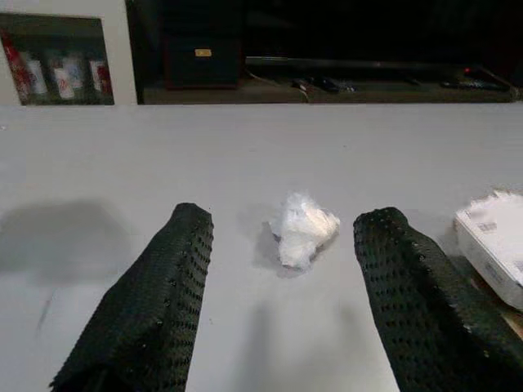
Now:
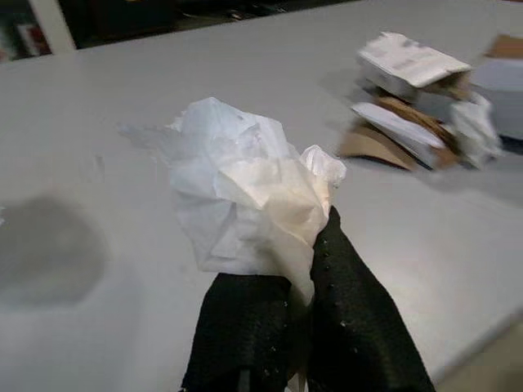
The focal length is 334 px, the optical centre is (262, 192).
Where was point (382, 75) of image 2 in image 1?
[491, 266]
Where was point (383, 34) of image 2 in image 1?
[495, 194]
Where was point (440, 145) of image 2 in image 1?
out of view
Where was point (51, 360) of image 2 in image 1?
out of view
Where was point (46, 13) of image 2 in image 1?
[118, 55]
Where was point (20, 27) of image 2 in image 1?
[91, 62]
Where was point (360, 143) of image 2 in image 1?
out of view
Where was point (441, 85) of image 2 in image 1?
out of view
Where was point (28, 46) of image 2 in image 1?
[94, 80]
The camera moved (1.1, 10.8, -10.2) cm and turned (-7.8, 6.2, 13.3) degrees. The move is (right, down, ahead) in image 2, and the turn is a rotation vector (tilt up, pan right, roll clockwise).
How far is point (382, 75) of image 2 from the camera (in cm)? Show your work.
Match in image 1: (491, 266)
Lens distortion: small
Without the rotation = (491, 266) rotated by (7.8, -6.2, -13.3) degrees = (444, 170)
Parallax in y = 170 - 75 = 95 px
Pixels from centre = 170 - 192 = -22 px
Depth = (focal length × move down - pixels from centre × move ahead) / parallax = (334 × 10.8 - (-22) × (-10.2)) / 95 = (3607.2 - 224.4) / 95 = 3382.8 / 95 = 35.6 cm
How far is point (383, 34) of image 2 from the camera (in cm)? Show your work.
Match in image 1: (495, 194)
Lens distortion: small
Without the rotation = (495, 194) rotated by (7.8, -6.2, -13.3) degrees = (438, 103)
Parallax in y = 103 - 34 = 69 px
Pixels from centre = 103 - 192 = -89 px
Depth = (focal length × move down - pixels from centre × move ahead) / parallax = (334 × 10.8 - (-89) × (-10.2)) / 69 = (3607.2 - 907.8) / 69 = 2699.4 / 69 = 39.1 cm
